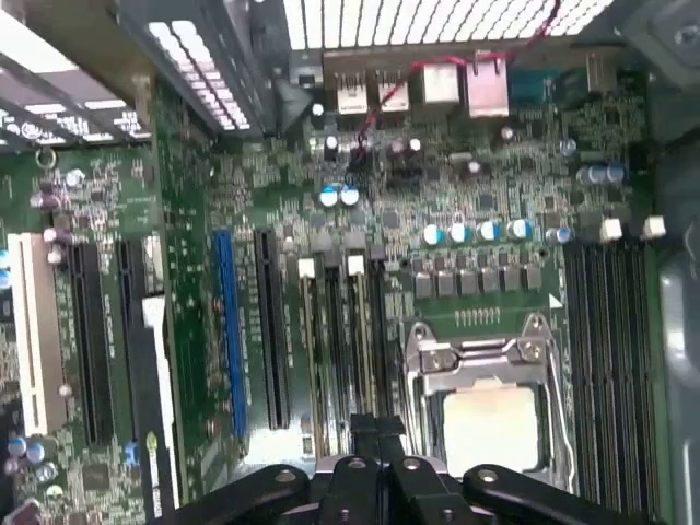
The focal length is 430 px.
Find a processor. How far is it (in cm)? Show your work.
Pixel: (489, 421)
Opposite edges: (443, 430), (537, 422)
Apparent size = sqrt((537 - 443)**2 + (430 - 422)**2) = 94 px
True size ~ 4.4 cm
Distance = focal length * true size / apparent size = 430 * 4.4 / 94 = 20.1 cm
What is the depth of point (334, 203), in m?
0.201
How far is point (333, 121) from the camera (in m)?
0.199
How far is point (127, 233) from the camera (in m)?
0.198
